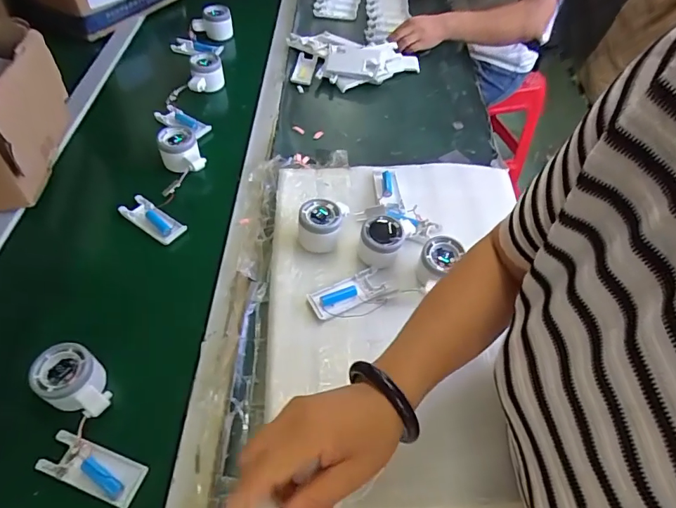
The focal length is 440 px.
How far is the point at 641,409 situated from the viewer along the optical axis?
221 millimetres

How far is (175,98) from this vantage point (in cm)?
82.4

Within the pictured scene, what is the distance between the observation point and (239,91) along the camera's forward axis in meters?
0.960

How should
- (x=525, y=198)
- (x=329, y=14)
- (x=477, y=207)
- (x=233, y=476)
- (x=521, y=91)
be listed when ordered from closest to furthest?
(x=525, y=198), (x=233, y=476), (x=477, y=207), (x=329, y=14), (x=521, y=91)

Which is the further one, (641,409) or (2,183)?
(2,183)

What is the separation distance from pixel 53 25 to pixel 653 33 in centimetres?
232.5

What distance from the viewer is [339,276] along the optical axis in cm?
60.0

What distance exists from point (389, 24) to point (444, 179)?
52.0cm

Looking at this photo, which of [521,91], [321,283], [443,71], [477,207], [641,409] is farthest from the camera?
[521,91]

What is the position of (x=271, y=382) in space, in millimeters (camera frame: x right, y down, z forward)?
(-75, 145, 500)

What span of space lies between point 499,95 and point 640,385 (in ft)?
4.245

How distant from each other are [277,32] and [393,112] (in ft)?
1.344

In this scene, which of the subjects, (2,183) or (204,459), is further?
(2,183)

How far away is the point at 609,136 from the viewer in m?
0.236

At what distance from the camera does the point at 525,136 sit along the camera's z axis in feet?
5.050

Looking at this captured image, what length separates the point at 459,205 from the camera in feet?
2.482

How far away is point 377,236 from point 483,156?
31.4 centimetres

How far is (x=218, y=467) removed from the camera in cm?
45.3

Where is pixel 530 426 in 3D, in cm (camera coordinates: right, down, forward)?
(13.0, 11.6, 29.8)

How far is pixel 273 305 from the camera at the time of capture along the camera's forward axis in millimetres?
557

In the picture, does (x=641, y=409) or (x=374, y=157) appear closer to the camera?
(x=641, y=409)

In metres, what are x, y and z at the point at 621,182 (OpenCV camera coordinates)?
(0.150, -0.038, 0.234)

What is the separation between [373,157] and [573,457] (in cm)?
58.4
